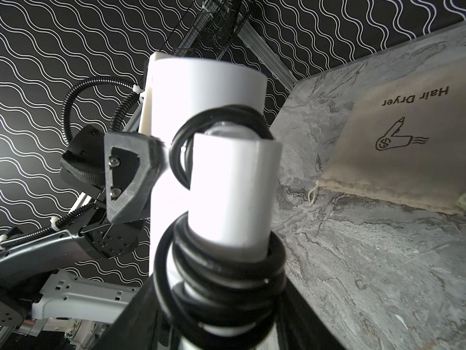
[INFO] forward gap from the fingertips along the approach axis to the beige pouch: 9.4 inches
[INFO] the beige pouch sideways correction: right 12.2 inches
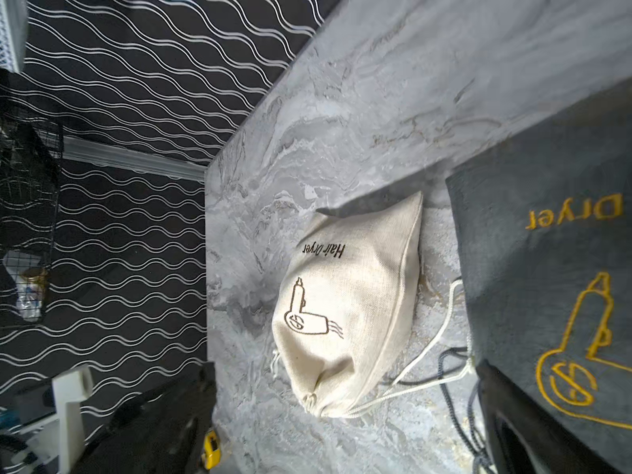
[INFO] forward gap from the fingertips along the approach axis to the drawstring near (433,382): 3.9 inches
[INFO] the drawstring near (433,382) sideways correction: right 3.0 inches
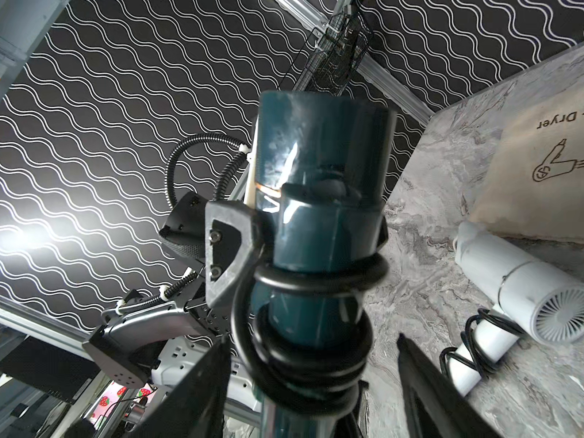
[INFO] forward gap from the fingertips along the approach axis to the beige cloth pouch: 9.7 inches
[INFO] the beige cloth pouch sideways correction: right 13.3 inches
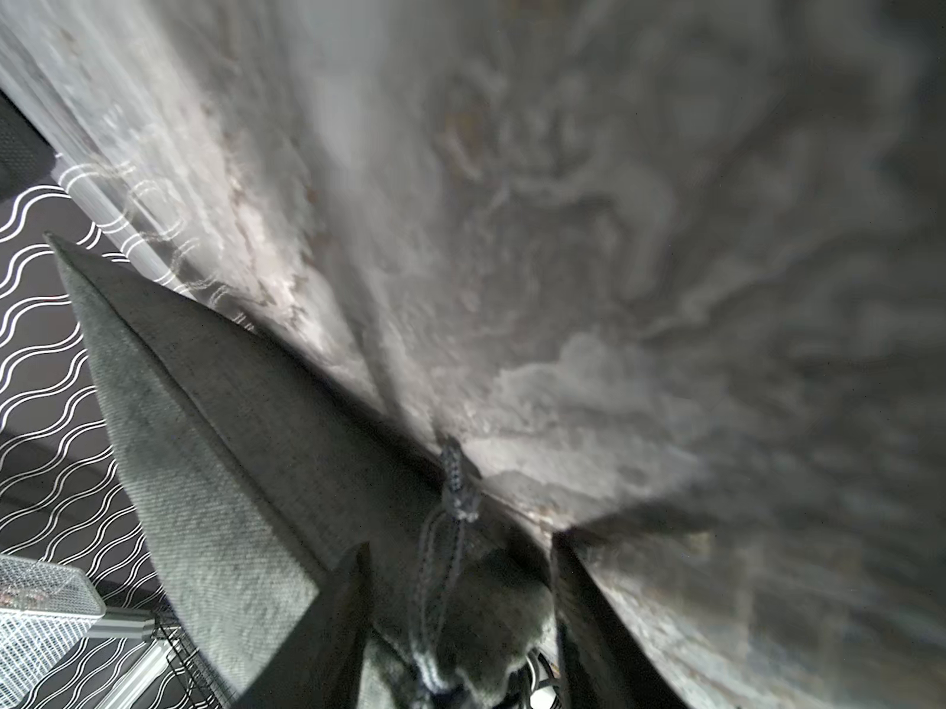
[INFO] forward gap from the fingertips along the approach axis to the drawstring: 0.4 inches
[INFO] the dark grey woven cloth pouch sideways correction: left 2.4 inches
